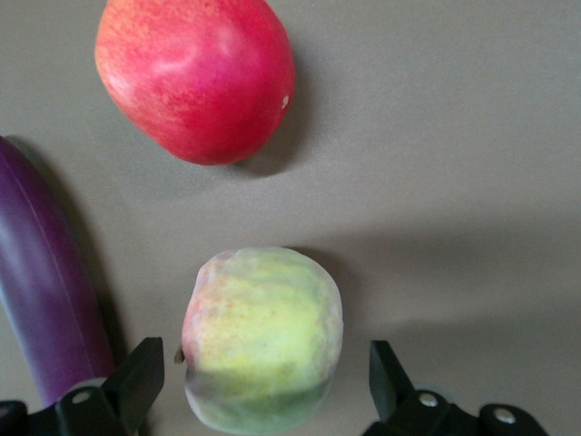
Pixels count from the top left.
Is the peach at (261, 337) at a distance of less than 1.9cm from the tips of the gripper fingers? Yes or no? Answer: no
